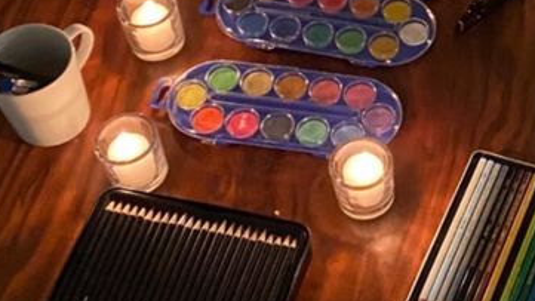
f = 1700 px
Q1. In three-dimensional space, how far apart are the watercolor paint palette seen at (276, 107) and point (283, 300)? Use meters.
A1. 0.20

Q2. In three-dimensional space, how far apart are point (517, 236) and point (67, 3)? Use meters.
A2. 0.52

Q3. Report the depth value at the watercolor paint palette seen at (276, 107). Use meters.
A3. 1.58

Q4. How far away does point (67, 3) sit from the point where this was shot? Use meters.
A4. 1.67

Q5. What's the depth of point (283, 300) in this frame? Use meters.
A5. 1.45

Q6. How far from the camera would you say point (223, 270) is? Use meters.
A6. 1.47

